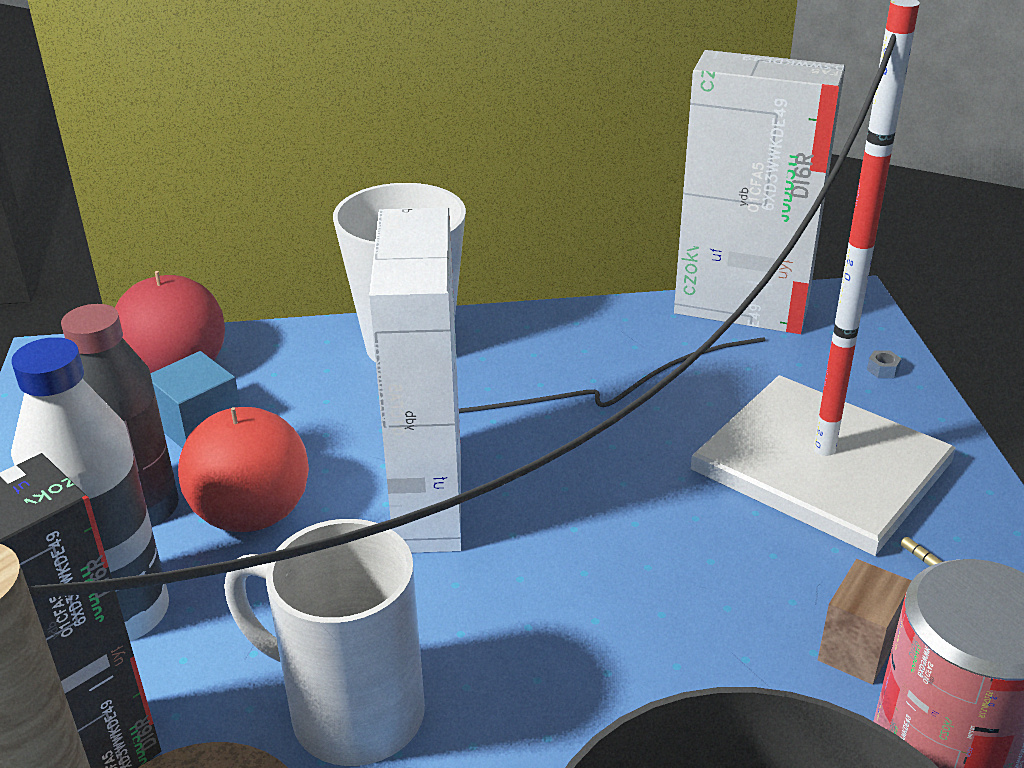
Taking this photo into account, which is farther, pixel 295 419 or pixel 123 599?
pixel 295 419

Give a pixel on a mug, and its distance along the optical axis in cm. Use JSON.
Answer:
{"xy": [346, 658], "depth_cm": 53.7}

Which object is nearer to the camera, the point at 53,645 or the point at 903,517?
the point at 53,645

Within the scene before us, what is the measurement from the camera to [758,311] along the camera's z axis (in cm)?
87.8

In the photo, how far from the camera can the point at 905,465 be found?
2.409ft

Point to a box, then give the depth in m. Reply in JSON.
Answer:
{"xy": [418, 372], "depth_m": 0.624}

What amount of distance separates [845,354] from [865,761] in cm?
27.3

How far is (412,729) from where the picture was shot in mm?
591

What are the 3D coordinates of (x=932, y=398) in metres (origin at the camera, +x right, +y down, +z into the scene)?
(0.283, 0.010, 0.814)

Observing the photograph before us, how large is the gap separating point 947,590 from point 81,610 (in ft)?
1.195

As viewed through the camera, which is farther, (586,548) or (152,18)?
(152,18)

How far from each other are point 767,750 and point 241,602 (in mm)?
260

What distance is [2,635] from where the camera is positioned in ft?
0.900

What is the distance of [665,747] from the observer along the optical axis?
507mm

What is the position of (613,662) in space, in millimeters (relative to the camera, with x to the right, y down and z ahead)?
(53, 145, 631)

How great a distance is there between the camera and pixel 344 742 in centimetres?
57.1

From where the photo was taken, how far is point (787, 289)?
86.0 cm

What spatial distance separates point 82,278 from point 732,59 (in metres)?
2.070

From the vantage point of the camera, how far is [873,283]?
36.78 inches
